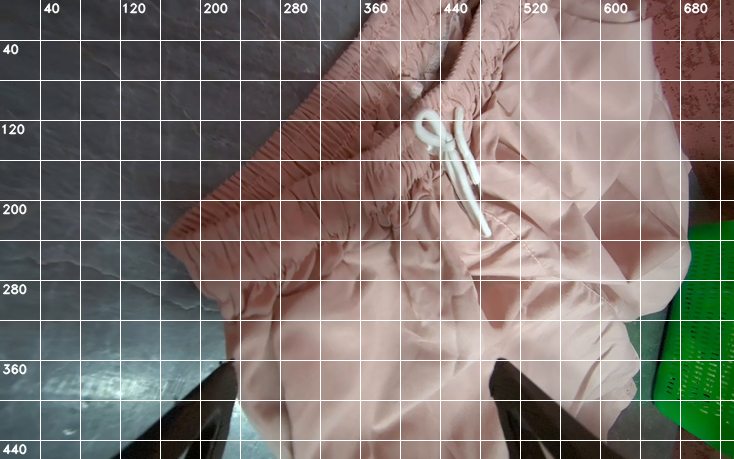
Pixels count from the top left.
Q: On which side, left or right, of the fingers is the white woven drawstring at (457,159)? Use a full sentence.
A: The white woven drawstring at (457,159) lies to the gripper's right.
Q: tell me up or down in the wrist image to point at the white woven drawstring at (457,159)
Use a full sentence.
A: To line up on the white woven drawstring at (457,159), the camera view shows the gripper should go up.
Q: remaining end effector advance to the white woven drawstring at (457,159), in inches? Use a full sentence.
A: The forward offset of the white woven drawstring at (457,159) from the gripper's fingertips along the approach axis is 3.7 in.
